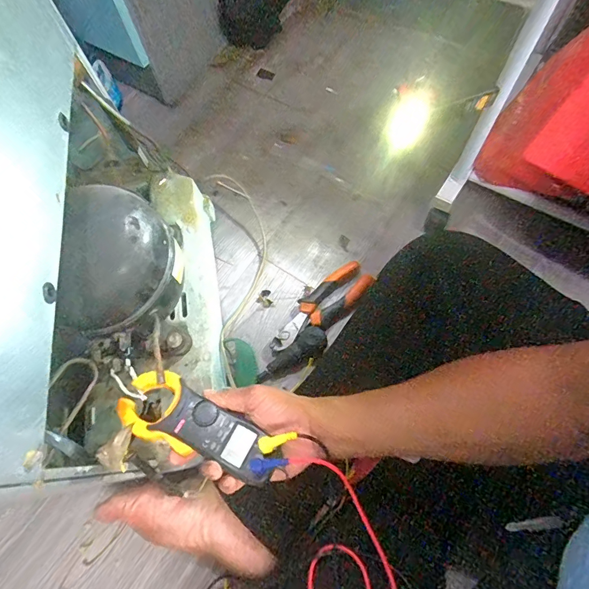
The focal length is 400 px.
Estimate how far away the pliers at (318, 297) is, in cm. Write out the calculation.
Edges: (272, 355), (369, 274)
Real span across the view ≈ 18.4 cm
Span in the image = √((369 − 272)² + (355 − 274)²) = 126 px
Distance from the camera = focal length × real span ÷ span in the image = 400 × 18.4 ÷ 126 = 58.4 cm
